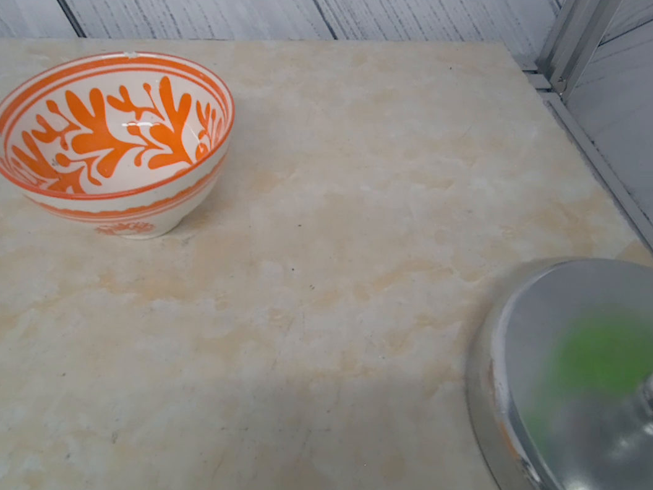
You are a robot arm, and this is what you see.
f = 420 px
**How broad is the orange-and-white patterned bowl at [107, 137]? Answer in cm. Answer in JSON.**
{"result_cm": 11.1}

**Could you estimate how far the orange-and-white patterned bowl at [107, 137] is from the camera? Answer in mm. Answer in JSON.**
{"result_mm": 237}

